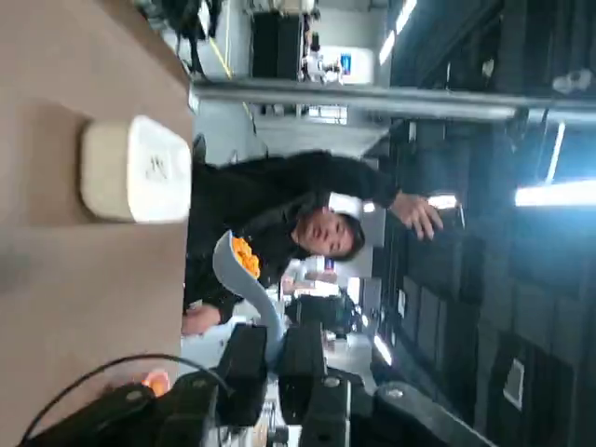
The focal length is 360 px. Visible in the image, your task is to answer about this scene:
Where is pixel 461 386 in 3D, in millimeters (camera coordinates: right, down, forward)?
(2463, 2436, 5484)

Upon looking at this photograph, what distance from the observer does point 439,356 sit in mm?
6172

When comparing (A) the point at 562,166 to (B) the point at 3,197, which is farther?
(A) the point at 562,166

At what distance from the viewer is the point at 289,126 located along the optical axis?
729.3 cm

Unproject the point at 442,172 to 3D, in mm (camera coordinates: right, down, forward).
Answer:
(2487, -959, 6297)

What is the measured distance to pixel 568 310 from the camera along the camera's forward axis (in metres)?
3.246

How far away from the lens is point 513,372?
424.6cm

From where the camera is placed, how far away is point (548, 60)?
12.670ft

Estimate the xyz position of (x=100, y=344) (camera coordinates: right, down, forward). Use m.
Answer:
(-0.256, 0.149, 0.455)

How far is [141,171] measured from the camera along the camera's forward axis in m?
0.397

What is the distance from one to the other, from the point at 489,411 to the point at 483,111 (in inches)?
191.03

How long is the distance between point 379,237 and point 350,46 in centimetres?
434.4

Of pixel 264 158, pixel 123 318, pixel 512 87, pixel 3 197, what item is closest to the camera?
pixel 3 197

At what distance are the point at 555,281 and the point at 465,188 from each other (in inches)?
98.09

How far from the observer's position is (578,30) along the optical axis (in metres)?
3.503

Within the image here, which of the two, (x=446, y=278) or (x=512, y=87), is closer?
(x=512, y=87)

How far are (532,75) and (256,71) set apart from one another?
4067mm

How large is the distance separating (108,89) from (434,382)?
6.725 meters

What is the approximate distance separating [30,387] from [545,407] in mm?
4929

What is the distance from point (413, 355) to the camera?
23.482 feet

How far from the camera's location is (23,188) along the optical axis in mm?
314

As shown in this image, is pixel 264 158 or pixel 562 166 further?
pixel 562 166

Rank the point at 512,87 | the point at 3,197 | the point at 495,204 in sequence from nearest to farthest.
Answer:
the point at 3,197 < the point at 512,87 < the point at 495,204
